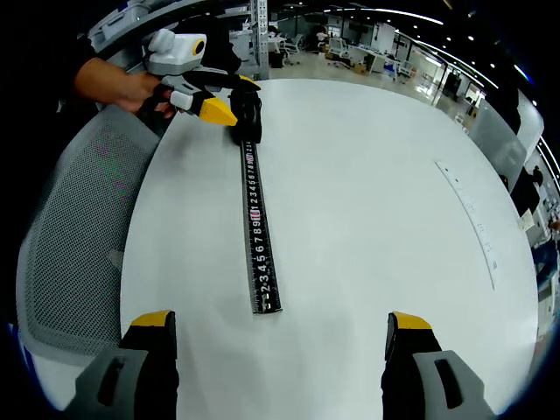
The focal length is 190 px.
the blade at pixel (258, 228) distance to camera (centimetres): 19.2
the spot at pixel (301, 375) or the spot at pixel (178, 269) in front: spot at pixel (301, 375)
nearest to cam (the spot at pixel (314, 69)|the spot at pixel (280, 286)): spot at pixel (280, 286)
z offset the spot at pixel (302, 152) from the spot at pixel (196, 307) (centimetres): 10.1
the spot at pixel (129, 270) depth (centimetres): 17.0
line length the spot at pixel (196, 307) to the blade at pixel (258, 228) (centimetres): 10.5
